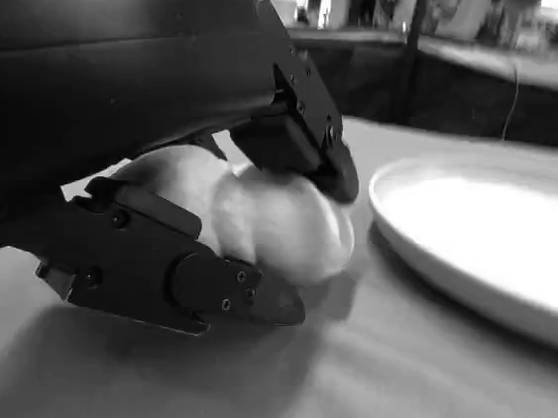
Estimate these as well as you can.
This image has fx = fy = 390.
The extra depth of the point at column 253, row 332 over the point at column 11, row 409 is 35 mm.
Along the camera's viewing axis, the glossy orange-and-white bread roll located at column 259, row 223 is 125 mm out.
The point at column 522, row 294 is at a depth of 133 mm.
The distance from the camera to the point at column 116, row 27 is 64 mm.
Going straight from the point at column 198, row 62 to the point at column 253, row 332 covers 98 mm.
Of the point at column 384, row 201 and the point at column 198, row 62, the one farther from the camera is the point at column 384, row 201.
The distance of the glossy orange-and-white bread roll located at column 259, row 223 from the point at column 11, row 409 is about 86 mm.
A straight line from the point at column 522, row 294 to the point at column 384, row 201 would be 110 mm long.
